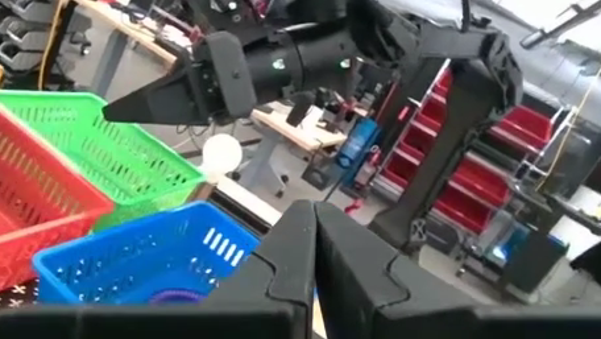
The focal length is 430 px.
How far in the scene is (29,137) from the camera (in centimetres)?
28.0

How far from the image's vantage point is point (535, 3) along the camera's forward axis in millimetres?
3736

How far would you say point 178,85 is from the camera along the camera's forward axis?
0.31m

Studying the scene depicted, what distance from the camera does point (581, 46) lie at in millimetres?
3953

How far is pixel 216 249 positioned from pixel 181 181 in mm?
83

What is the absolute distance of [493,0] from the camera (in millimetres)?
3821

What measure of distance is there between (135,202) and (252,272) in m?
0.24

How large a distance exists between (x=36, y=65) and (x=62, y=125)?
2773 millimetres

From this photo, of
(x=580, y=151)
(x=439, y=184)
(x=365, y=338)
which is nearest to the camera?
(x=365, y=338)

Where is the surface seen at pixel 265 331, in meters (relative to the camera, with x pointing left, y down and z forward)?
(0.003, 0.013, 0.035)

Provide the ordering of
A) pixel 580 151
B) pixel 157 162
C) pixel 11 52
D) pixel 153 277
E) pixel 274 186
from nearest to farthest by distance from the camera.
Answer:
pixel 153 277
pixel 157 162
pixel 11 52
pixel 274 186
pixel 580 151

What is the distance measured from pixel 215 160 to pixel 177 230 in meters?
0.33

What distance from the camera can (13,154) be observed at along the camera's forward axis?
283 mm

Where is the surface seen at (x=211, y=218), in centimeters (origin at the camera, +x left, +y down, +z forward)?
(6.8, 3.7, 32.5)

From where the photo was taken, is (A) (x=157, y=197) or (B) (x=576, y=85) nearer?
(A) (x=157, y=197)

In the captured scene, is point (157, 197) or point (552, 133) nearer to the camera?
point (157, 197)

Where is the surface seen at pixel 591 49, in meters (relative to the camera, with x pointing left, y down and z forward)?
(-2.616, -1.085, 3.932)

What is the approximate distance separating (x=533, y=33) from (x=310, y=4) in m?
4.26

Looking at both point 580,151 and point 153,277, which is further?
point 580,151

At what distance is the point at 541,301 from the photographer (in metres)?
3.74

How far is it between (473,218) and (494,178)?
1.283 feet

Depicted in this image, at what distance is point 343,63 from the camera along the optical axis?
35.5 cm

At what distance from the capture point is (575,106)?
396.7 centimetres
